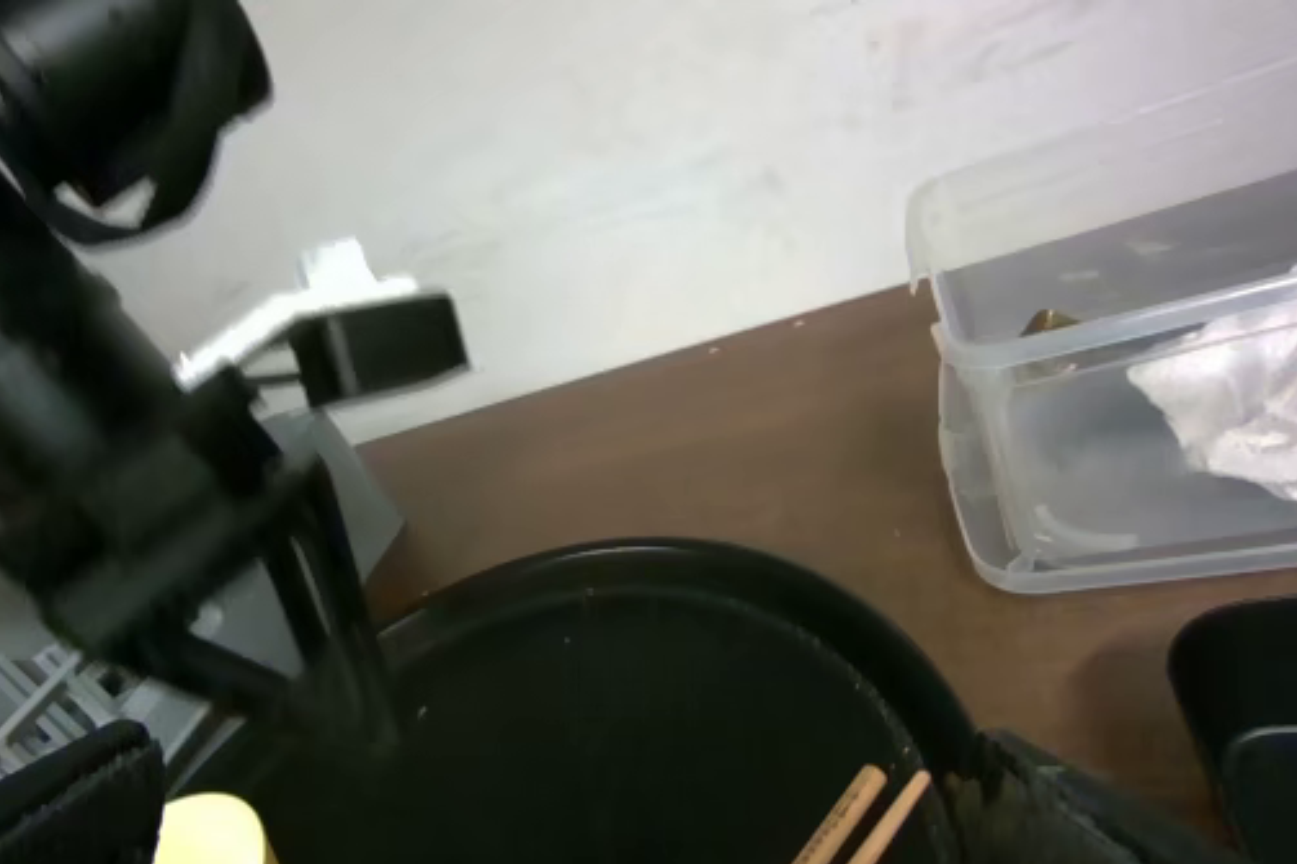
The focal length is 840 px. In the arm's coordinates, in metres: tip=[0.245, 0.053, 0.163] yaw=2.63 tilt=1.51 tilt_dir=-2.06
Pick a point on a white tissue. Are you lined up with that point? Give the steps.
White tissue: pixel (1264, 385)
Where the gripper would land if lowered straight down: below the picture
Gap right in the picture ≈ 0.188 m
Gap up in the picture ≈ 0.170 m
Picture right, in the arm's axes = (cos(yaw), sin(yaw)) = (cos(2.63), sin(2.63)) = (-0.872, 0.490)
Picture up, in the arm's axes = (-sin(yaw), cos(yaw)) = (-0.490, -0.872)
Move = gap right × picture right + gap up × picture up = 0.188 × (-0.872, 0.490) + 0.170 × (-0.490, -0.872) = (-0.247, -0.056) m
Target = tip + move = (0.245, 0.053) + (-0.247, -0.056) = (-0.002, -0.003) m
Length of the move = √((-0.247)² + (-0.056)²) = 0.253 m
Lined up (within 0.02 m)? 0.253 ≥ 0.02, so no
